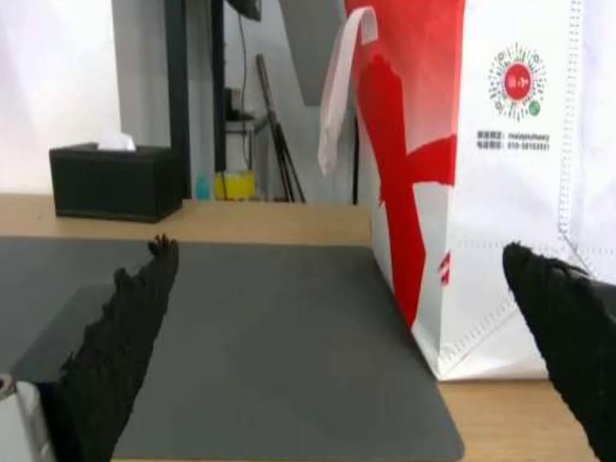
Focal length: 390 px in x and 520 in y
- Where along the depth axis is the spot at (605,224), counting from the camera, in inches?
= 12.8
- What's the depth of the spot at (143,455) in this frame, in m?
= 0.281
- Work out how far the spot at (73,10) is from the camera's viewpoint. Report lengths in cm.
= 83.5
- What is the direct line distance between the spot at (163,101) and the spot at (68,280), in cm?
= 66.2
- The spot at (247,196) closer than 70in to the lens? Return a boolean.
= True
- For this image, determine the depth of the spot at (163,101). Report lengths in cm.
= 108.2
